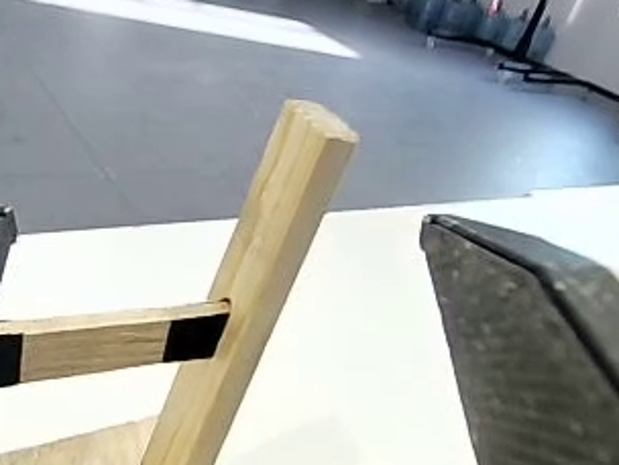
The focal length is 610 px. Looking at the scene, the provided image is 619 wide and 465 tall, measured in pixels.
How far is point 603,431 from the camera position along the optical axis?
0.201 feet

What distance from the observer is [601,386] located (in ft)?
0.203

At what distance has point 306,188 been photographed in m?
0.198

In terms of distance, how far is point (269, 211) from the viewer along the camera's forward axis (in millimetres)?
207

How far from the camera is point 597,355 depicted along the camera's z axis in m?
0.063
